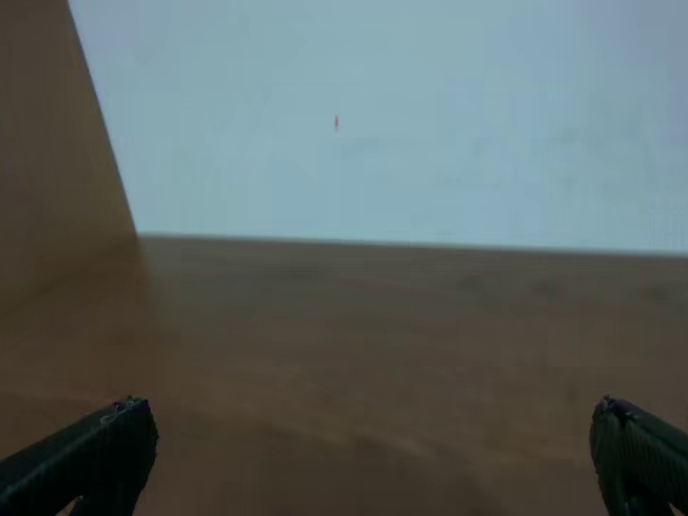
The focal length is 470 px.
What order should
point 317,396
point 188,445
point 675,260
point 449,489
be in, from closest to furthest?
point 449,489 < point 188,445 < point 317,396 < point 675,260

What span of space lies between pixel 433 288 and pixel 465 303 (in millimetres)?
43

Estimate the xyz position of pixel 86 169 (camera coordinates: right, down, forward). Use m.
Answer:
(-0.361, -0.124, 0.670)

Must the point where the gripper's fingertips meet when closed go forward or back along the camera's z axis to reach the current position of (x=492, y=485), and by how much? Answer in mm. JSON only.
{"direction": "forward", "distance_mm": 194}

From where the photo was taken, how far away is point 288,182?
647mm

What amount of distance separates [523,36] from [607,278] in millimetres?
281

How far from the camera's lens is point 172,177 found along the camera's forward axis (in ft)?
2.288

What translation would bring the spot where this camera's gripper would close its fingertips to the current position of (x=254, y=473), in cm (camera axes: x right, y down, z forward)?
(-6.4, 11.1, 22.0)

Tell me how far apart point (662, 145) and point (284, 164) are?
1.497 ft

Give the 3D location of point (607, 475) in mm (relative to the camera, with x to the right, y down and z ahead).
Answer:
(50, 41, 85)

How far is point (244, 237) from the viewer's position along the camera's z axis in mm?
703

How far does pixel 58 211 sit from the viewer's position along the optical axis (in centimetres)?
62.8

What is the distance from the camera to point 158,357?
448 millimetres

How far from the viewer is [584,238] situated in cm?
56.2

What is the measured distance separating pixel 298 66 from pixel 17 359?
43.8cm

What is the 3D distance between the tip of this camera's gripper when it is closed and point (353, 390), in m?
0.296

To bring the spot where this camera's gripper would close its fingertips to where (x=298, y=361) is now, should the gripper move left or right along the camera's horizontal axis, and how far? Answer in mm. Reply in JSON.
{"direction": "left", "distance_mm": 44}

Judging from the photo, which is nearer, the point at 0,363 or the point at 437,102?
the point at 0,363

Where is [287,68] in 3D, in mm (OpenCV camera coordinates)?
(-70, -235, 580)

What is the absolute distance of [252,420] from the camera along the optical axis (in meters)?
0.361

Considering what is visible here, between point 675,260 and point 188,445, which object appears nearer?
point 188,445

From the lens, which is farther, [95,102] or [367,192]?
[95,102]

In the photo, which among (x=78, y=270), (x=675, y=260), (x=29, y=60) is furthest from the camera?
(x=78, y=270)

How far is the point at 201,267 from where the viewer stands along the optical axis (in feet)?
2.039

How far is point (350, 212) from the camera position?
0.639 m

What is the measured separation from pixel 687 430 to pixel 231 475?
0.317m

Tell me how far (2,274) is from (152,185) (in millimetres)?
230
